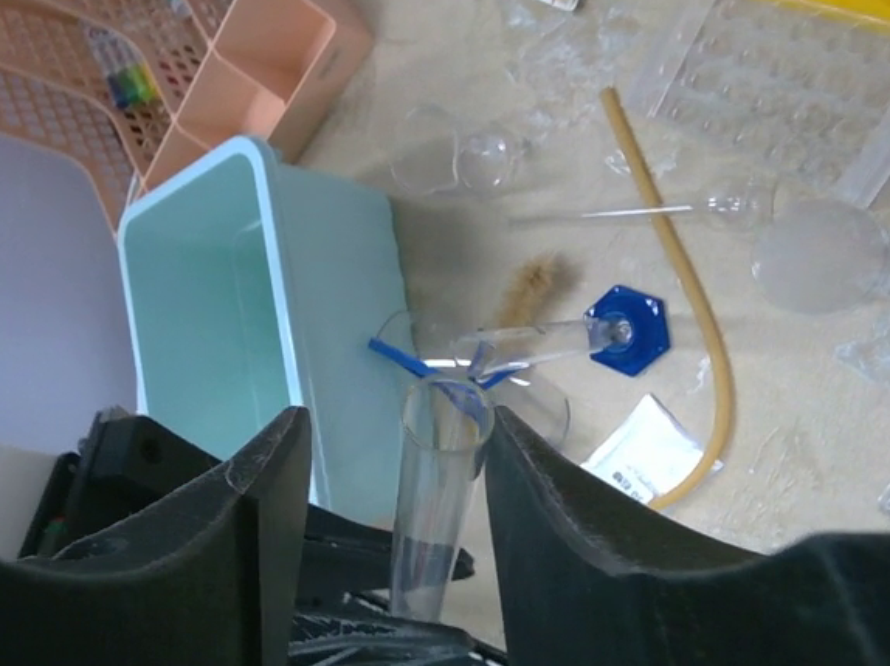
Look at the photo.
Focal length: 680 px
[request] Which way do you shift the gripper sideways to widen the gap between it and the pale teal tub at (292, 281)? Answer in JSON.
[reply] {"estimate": "right"}
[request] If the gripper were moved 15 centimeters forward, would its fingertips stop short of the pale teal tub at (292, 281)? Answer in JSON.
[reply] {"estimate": true}
